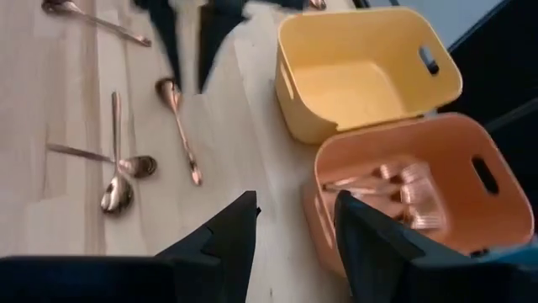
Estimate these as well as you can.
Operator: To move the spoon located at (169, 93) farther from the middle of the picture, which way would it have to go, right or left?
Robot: Left
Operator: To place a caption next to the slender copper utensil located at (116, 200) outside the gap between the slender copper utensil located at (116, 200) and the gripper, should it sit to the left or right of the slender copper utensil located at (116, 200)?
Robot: Left
